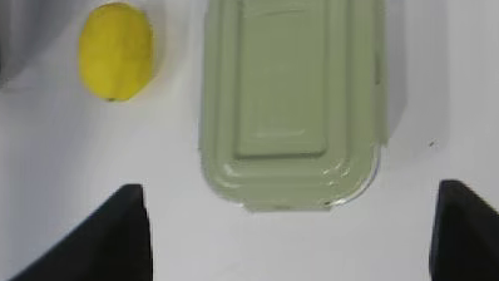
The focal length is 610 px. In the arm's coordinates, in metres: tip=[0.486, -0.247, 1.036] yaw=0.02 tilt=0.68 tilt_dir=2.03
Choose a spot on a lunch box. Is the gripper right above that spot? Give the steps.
Lunch box: pixel (290, 80)
Spot straight below the gripper: (420, 213)
Offset right in the picture ≈ -0.061 m
Offset up in the picture ≈ 0.072 m
Picture right, in the arm's axes = (cos(yaw), sin(yaw)) = (cos(0.02), sin(0.02)) = (1.000, 0.020)
Picture up, in the arm's axes = (-sin(yaw), cos(yaw)) = (-0.020, 1.000)
Move = offset right × picture right + offset up × picture up = -0.061 × (1.000, 0.020) + 0.072 × (-0.020, 1.000) = (-0.062, 0.071) m
Goal = tip + move = (0.486, -0.247) + (-0.062, 0.071) = (0.424, -0.176) m
Distance to move = √((-0.062)² + 0.071²) = 0.094 m
Lined up (within 0.02 m)? 0.094 ≥ 0.02, so no
